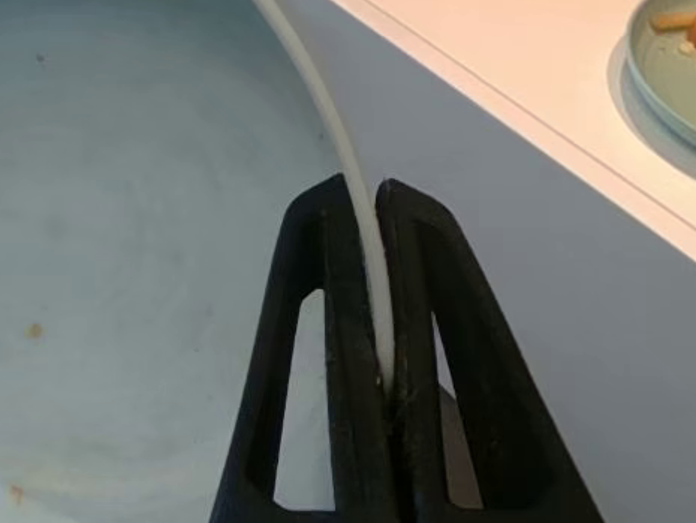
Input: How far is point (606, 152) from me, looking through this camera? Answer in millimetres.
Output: Close to 568 millimetres.
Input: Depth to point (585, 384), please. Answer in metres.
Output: It's roughly 0.645 metres from the lens.
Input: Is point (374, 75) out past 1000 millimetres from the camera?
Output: no
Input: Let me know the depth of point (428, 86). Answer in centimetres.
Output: Around 62.3 centimetres.
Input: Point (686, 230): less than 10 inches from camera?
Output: no
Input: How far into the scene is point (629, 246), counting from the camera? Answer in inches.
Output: Somewhere near 21.5 inches.
